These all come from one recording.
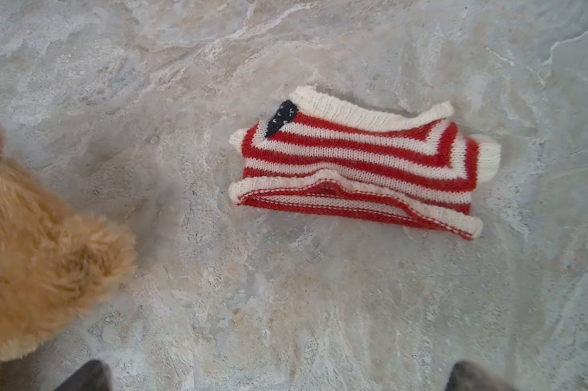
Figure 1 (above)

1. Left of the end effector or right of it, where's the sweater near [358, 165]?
right
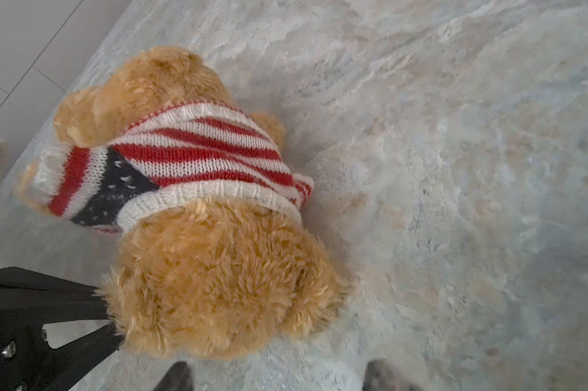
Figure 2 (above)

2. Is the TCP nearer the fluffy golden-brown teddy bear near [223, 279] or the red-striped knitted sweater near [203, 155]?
the fluffy golden-brown teddy bear
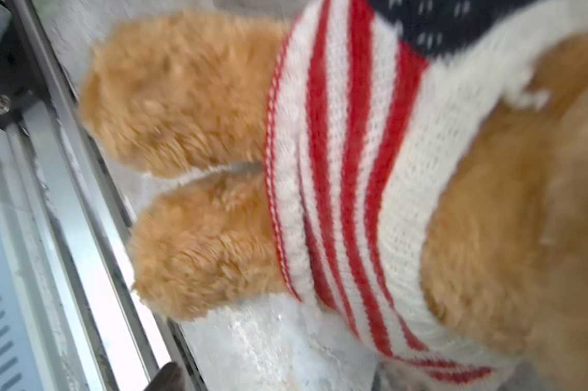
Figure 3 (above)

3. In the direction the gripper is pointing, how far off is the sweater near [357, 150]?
2.4 cm
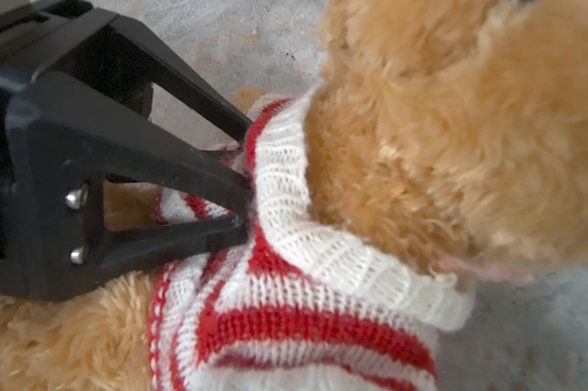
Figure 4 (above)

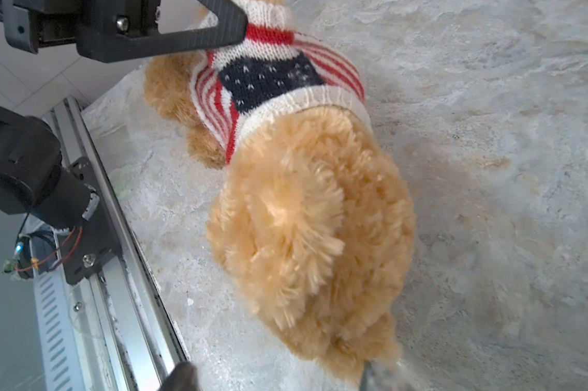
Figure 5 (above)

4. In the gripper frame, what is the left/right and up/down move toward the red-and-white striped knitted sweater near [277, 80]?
0.5 cm right, 5.1 cm up
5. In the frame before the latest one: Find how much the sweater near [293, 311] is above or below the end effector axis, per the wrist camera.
2.6 cm up
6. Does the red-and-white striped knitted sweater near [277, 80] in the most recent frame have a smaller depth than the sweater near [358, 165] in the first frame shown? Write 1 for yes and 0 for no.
1
